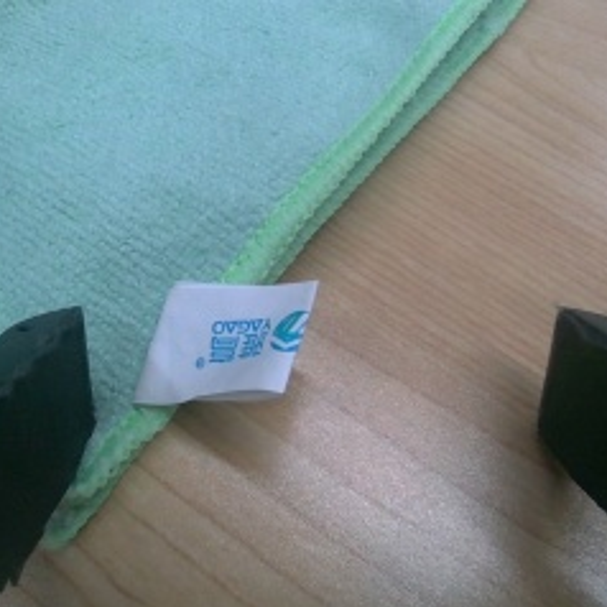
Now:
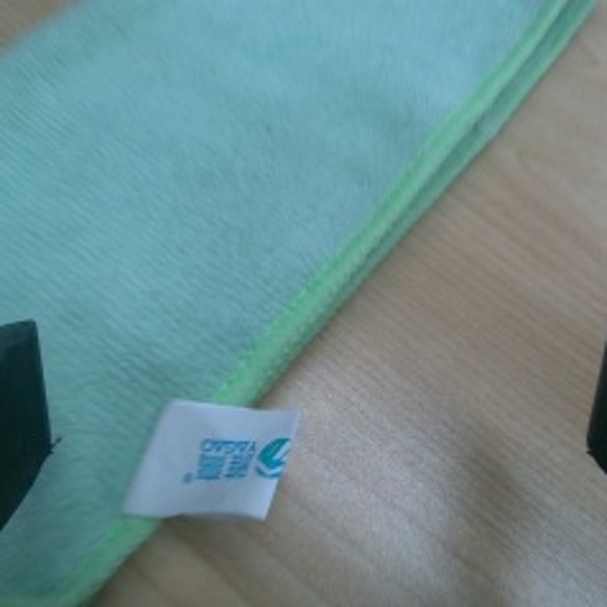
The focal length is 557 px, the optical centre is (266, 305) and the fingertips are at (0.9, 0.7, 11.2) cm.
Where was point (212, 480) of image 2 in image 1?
[227, 362]
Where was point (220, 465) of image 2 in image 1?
[234, 346]
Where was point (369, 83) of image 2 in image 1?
out of view
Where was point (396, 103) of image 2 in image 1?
[396, 1]
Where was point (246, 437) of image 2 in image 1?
[259, 315]
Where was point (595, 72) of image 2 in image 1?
out of view
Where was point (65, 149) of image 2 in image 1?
[52, 58]
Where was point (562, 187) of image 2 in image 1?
[575, 80]
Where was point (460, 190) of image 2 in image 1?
[470, 87]
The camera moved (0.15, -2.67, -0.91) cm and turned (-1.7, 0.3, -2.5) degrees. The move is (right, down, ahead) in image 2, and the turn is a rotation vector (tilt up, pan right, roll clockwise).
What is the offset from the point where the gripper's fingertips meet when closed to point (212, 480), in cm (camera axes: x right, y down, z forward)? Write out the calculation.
In image 1: (227, 362)
Lens distortion: small
Corrected for the turn = (227, 362) rotated by (1.7, -0.3, 2.5) degrees = (222, 344)
Shift in y = 344 - 480 = -136 px
Pixels from centre = 344 - 305 = 39 px
Depth = (focal length · move down - pixels from centre · move ahead) / shift = (557 · (-2.67) - 39 · (-0.91)) / (-136) = (-1487.19 - (-35.49)) / (-136) = -1451.7 / (-136) = 10.7 cm
Right of the camera = (x - centre x) · depth / focal length = (212 - 266) · 10.7 / 557 = -1.0 cm
Down from the camera = (y - centre y) · depth / focal length = (480 - 305) · 10.7 / 557 = 3.4 cm
Offset = (right, down, depth) - fingertips = (-1.0, 3.4, 10.7) - (0.9, 0.7, 11.2) = (-1.9, 2.7, -0.5) cm
Between the fingers? no
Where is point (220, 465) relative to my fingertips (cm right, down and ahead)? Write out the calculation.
In image 1: (234, 346)
Lens distortion: small
Corrected for the turn = (234, 346) rotated by (1.7, -0.3, 2.5) degrees = (230, 328)
Shift in y = 328 - 465 = -137 px
Pixels from centre = 328 - 305 = 23 px
Depth = (focal length · move down - pixels from centre · move ahead) / shift = (557 · (-2.67) - 23 · (-0.91)) / (-137) = (-1487.19 - (-20.93)) / (-137) = -1466.26 / (-137) = 10.7 cm
Right of the camera = (x - centre x) · depth / focal length = (220 - 266) · 10.7 / 557 = -0.9 cm
Down from the camera = (y - centre y) · depth / focal length = (465 - 305) · 10.7 / 557 = 3.1 cm
Offset = (right, down, depth) - fingertips = (-0.9, 3.1, 10.7) - (0.9, 0.7, 11.2) = (-1.8, 2.4, -0.5) cm
Between the fingers? no
